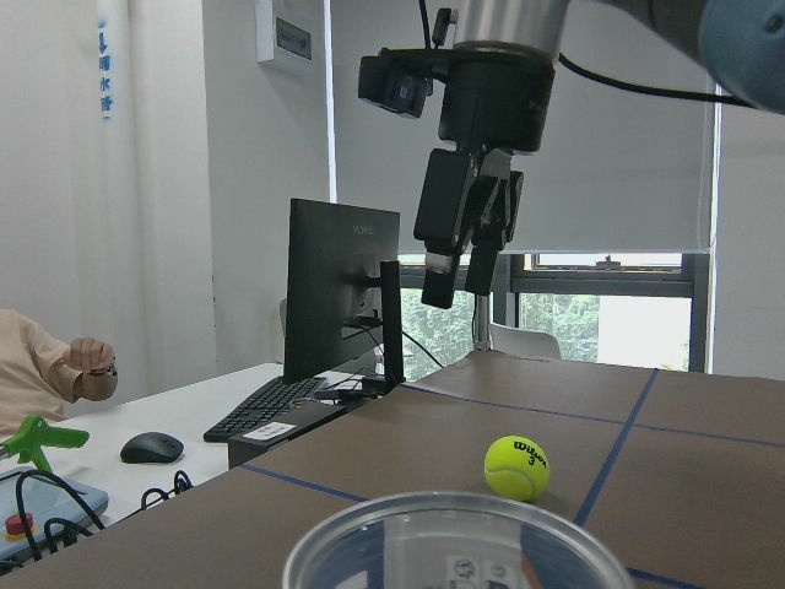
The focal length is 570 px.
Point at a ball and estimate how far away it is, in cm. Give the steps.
Location: (516, 460)
Edges: (485, 468), (548, 468)
Span in the image = 548 - 485 = 63 px
Actual span ≈ 6.6 cm
Distance = focal length · actual span / span in the image = 570 · 6.6 / 63 = 59.7 cm
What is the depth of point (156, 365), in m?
2.395
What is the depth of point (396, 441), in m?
0.786
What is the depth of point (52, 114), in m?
2.302
